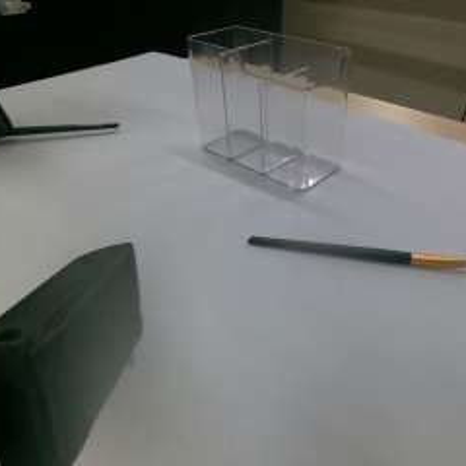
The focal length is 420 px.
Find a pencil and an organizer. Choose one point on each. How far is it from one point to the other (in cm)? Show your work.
Pencil: pixel (389, 257), depth ≈ 27.4 cm
Organizer: pixel (245, 123), depth ≈ 34.4 cm
Offset in the image plane ≈ 14.6 cm
Depth offset = 34.4 − 27.4 = 7.0 cm
Total distance = √(offset in the image plane² + depth offset²) = √(14.6² + 7.0²) = 16.2 cm
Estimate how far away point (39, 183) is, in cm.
35.4
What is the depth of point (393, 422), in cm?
19.1
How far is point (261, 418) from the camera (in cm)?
19.2
